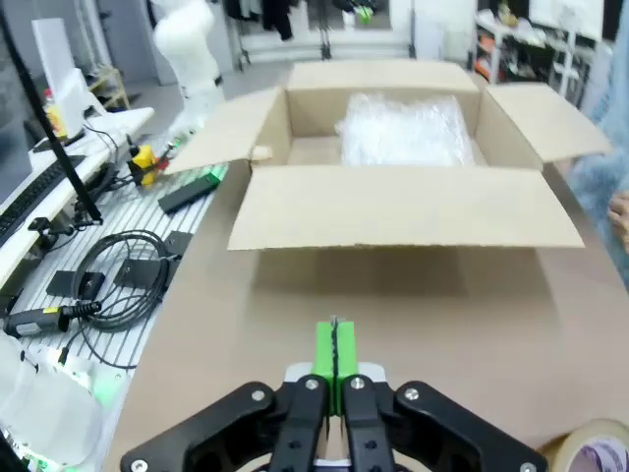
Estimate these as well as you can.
Query: How far off is the table located at 109,276 from whoever took this picture (centimetres)? A rough figure will do.
Result: 68 cm.
Query: how far away is the box located at 403,206 from the camera in this shot
Measure in centimetres. A rough figure will do.
Result: Its depth is about 31 cm.
Query: I need to know which is nearer the camera, point 276,45 or point 162,452.
Result: The closer one is point 162,452.
Query: Compute the depth of point 213,394 in camera coordinates. Measure in centimetres. A rough figure will do.
Result: Close to 31 cm.
Query: Determine the distance from the box located at 403,206 to the table located at 109,276. Measure in centimetres. A rough figure will do.
Result: My estimate is 63 cm.
Query: How far off is point 478,458 from point 237,65 (centimetres)? A rough figure will do.
Result: Close to 382 cm.
Query: For this image, determine the depth of point 478,458. Measure in centimetres. A rough figure will do.
Result: That's 7 cm.
